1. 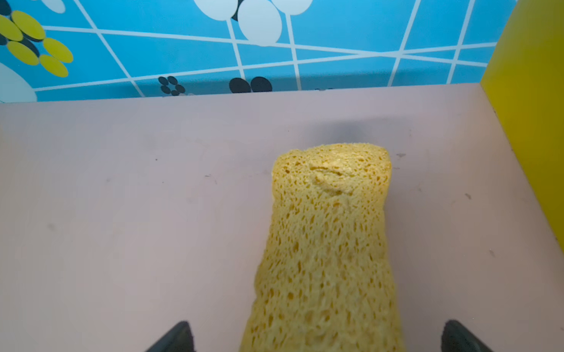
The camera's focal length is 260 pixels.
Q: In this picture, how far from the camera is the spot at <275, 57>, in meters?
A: around 0.397 m
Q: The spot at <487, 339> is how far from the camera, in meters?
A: around 0.106 m
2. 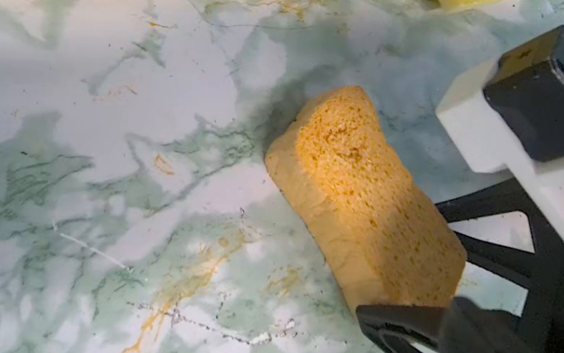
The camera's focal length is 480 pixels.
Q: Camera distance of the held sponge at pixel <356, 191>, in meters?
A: around 0.260 m
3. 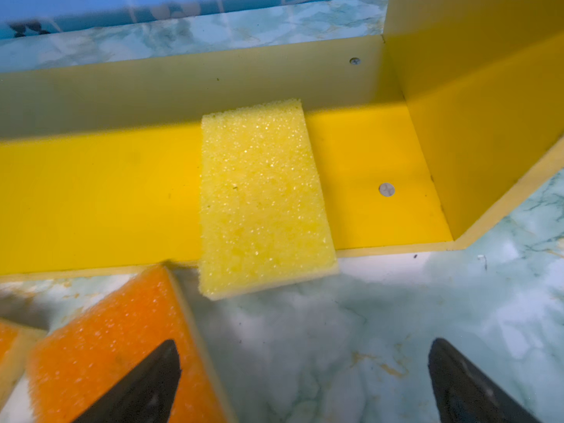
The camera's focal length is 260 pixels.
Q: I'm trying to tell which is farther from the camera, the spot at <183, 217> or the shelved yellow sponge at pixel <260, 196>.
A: the spot at <183, 217>
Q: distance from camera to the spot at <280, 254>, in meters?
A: around 0.132 m
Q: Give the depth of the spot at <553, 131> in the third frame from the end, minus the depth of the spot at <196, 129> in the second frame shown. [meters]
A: -0.119 m
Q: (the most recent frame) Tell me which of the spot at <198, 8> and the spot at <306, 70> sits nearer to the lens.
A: the spot at <306, 70>
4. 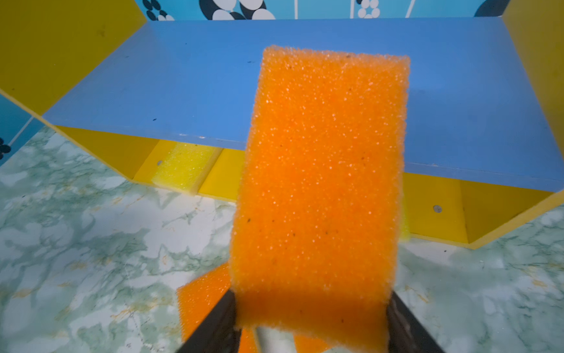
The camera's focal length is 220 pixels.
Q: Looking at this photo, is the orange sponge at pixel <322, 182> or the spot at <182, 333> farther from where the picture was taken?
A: the spot at <182, 333>
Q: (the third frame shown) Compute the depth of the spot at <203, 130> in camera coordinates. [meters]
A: around 0.178 m
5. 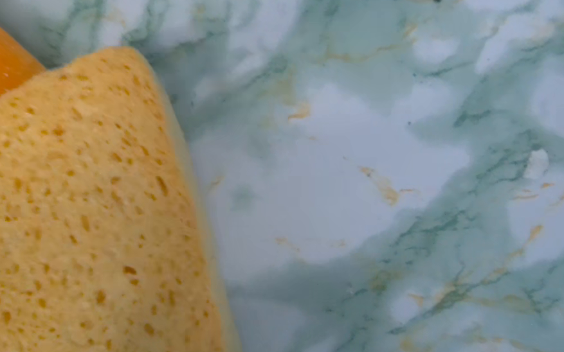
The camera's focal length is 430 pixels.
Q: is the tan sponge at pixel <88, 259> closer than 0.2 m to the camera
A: yes
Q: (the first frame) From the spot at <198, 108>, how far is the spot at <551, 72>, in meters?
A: around 0.252 m
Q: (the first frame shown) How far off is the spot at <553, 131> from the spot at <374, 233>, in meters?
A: around 0.126 m
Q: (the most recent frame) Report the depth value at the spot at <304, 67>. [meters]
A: around 0.173 m
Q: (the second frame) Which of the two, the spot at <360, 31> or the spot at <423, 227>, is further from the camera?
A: the spot at <360, 31>
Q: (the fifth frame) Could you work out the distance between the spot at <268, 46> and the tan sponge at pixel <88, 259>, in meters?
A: around 0.103 m
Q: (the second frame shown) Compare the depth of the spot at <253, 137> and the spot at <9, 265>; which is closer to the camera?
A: the spot at <9, 265>
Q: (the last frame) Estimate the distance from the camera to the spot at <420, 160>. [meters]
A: around 0.166 m
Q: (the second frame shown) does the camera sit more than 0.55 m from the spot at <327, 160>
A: no
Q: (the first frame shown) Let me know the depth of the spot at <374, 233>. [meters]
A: around 0.112 m
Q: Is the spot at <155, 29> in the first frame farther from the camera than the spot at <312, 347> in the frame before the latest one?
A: yes
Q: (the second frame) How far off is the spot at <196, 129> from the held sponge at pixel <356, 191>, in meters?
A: around 0.086 m
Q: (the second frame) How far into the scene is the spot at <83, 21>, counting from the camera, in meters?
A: around 0.225 m
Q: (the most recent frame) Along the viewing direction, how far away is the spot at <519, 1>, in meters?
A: around 0.184 m
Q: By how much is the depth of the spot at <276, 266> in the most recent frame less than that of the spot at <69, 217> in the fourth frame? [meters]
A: 0.218 m
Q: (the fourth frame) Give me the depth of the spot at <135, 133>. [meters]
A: around 0.237 m
